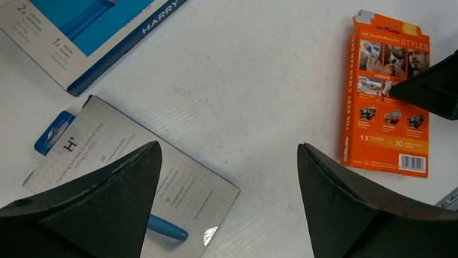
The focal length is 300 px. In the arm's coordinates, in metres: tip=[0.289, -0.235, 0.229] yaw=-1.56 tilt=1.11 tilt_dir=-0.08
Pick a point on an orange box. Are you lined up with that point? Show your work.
Orange box: at (385, 129)
Going straight down, the gripper lands at: (205, 165)
Error right in the image ~ 0.204 m
Error up in the image ~ 0.042 m
Image right, in the arm's axes = (cos(yaw), sin(yaw)) = (cos(-1.56), sin(-1.56)) = (0.011, -1.000)
Image up, in the arm's axes = (-sin(yaw), cos(yaw)) = (1.000, 0.011)
Move = error right * image right + error up * image up = 0.204 * (0.011, -1.000) + 0.042 * (1.000, 0.011) = (0.044, -0.204) m
Goal = tip + move = (0.289, -0.235) + (0.044, -0.204) = (0.333, -0.439) m
Length of the move = sqrt(0.044**2 + (-0.204)**2) = 0.209 m
Lined up (within 0.02 m)? 0.209 >= 0.02, so no
